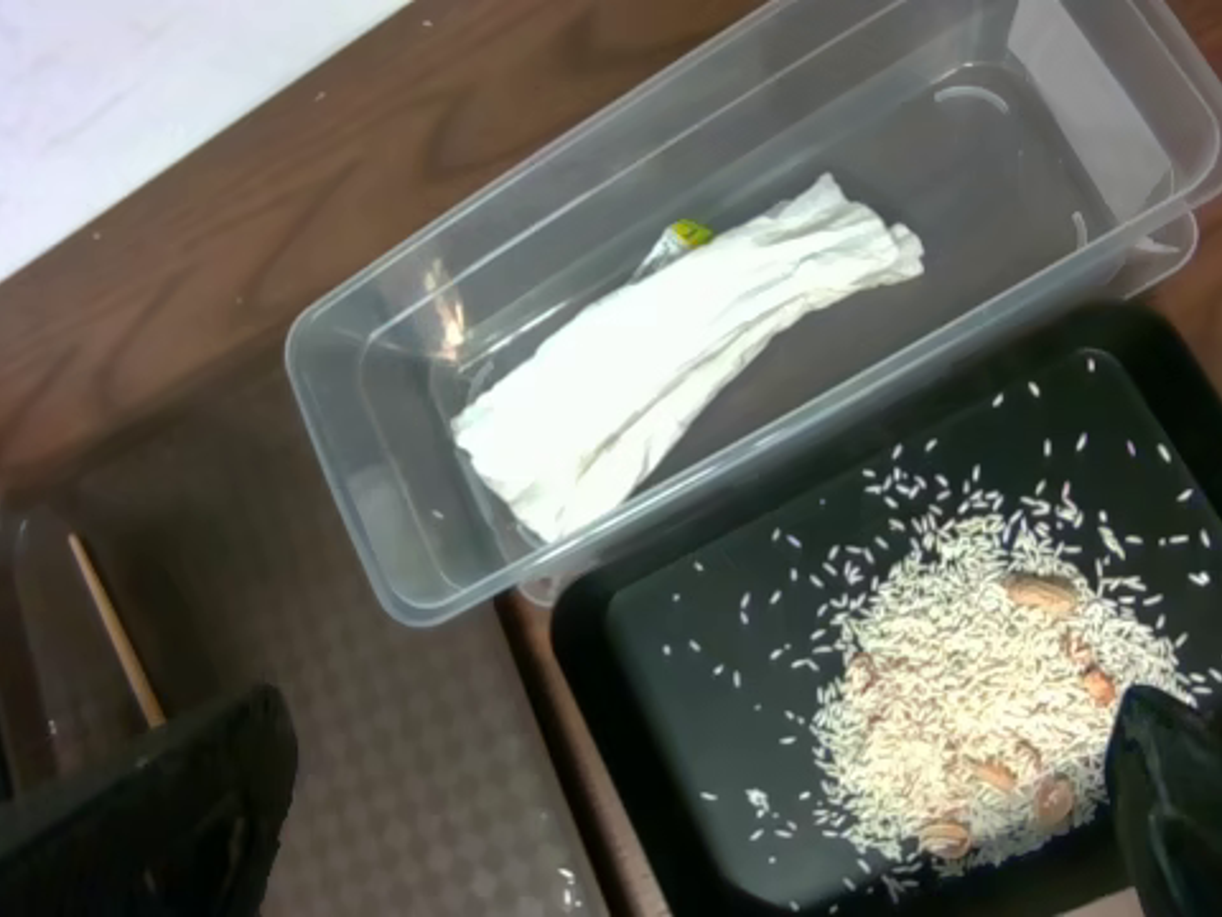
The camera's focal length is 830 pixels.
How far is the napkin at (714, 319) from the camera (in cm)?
34.8
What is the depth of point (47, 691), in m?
0.454
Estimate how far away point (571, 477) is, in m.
0.356
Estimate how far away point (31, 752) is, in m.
0.450
